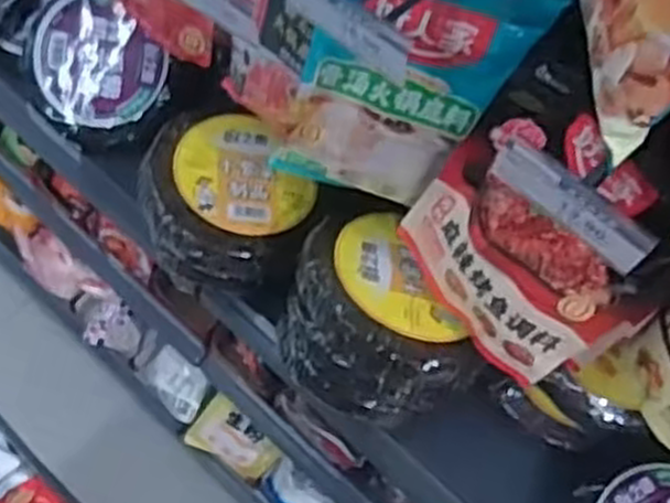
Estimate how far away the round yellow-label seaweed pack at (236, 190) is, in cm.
96.1
